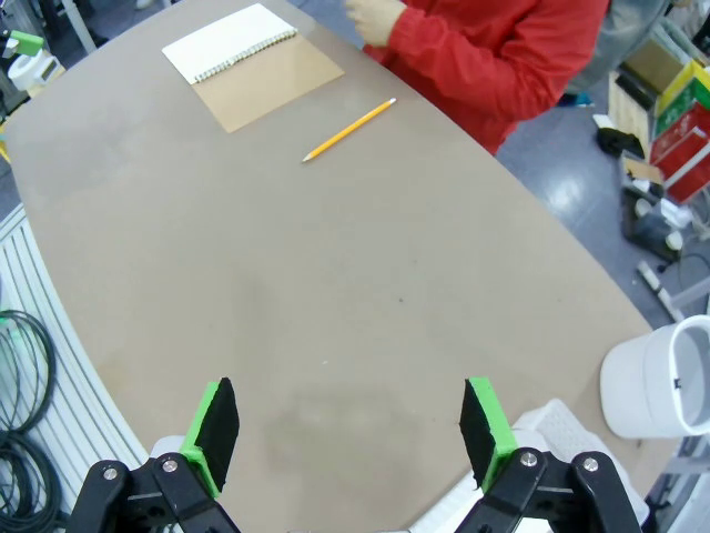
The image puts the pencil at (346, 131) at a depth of fifty-four centimetres.
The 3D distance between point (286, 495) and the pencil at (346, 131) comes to forty-seven centimetres.
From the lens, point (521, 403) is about forty-three centimetres away.
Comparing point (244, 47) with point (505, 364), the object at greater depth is point (244, 47).
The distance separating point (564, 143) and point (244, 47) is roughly one hundred sixty-eight centimetres.
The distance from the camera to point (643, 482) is forty centimetres.
